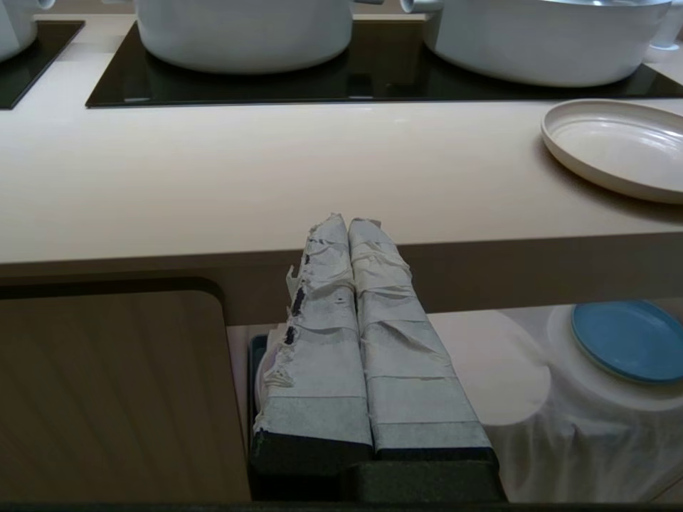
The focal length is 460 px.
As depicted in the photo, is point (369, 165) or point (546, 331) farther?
point (546, 331)

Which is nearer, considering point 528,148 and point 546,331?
point 528,148

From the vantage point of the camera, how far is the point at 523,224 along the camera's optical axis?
1.386 feet

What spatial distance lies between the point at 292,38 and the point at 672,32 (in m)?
0.67

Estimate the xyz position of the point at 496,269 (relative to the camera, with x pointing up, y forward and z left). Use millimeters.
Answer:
(-12, 426, -138)

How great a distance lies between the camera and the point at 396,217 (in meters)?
0.42

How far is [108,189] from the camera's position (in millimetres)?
419

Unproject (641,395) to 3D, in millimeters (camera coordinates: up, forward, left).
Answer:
(-232, 801, -496)

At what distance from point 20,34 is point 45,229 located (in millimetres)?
439

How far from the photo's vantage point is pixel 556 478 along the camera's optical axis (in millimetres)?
802

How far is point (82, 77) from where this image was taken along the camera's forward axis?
23.83 inches

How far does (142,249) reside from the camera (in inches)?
14.17

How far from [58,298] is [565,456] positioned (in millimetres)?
785

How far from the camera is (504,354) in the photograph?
0.84 metres

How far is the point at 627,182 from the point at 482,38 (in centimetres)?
30.7

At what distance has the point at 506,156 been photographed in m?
0.51

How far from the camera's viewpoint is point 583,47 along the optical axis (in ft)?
1.99

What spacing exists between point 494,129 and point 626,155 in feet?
0.46

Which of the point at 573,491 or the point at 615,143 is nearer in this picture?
the point at 615,143

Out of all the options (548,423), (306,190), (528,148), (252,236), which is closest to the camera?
(252,236)

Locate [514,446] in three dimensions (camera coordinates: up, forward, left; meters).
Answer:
(-0.303, 0.753, -0.273)

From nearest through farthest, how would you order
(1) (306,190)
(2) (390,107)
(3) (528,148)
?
(1) (306,190)
(3) (528,148)
(2) (390,107)

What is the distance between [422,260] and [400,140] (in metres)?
0.18
